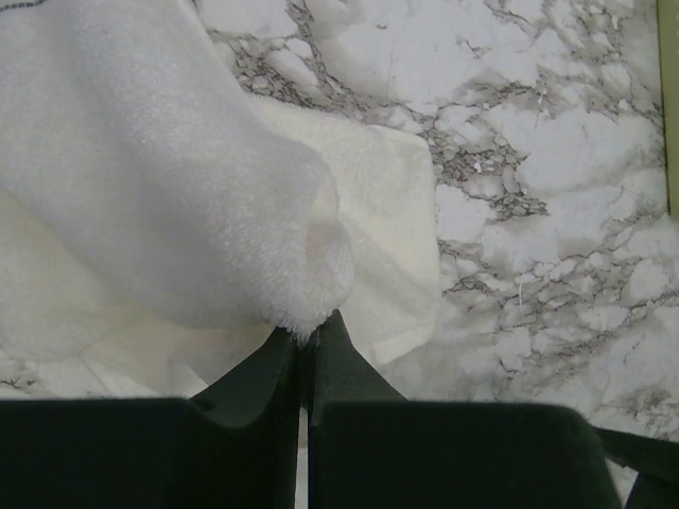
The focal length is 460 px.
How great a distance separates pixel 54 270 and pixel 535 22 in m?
0.389

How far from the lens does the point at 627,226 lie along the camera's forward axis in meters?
0.456

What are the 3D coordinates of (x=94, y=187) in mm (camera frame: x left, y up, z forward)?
(85, 23, 159)

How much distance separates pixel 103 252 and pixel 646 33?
50.9cm

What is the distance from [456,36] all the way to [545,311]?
246mm

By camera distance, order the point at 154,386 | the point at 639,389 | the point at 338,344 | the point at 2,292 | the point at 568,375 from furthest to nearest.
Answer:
1. the point at 639,389
2. the point at 568,375
3. the point at 154,386
4. the point at 2,292
5. the point at 338,344

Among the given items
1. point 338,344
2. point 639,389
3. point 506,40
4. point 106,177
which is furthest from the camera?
point 639,389

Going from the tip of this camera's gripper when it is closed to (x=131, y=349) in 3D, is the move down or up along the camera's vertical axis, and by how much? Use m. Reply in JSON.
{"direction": "down", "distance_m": 0.034}

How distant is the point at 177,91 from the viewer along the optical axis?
0.480 feet

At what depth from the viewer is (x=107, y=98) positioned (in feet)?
0.482

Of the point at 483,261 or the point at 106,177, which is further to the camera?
the point at 483,261

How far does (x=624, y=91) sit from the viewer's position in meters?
0.432

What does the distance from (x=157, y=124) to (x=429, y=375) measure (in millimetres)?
289

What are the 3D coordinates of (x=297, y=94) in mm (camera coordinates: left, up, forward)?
(27, 100, 290)

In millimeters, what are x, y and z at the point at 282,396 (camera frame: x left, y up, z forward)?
(10, -24, 79)

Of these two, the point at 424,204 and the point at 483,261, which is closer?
the point at 424,204

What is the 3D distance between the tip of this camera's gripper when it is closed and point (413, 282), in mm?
174

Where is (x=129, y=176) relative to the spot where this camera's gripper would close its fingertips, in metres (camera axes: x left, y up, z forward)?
(0.059, 0.046, 0.001)

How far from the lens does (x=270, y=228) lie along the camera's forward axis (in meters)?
0.137

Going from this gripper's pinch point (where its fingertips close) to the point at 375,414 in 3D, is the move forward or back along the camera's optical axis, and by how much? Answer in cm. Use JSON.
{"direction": "back", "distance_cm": 11.5}

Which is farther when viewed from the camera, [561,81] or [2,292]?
[561,81]

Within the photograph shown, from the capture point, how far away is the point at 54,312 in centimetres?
24.1

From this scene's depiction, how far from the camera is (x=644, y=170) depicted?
0.459 meters

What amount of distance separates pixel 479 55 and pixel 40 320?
0.342 metres

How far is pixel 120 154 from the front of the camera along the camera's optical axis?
0.149m

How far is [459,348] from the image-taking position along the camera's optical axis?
374 mm

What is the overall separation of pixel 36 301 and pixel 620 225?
19.16 inches
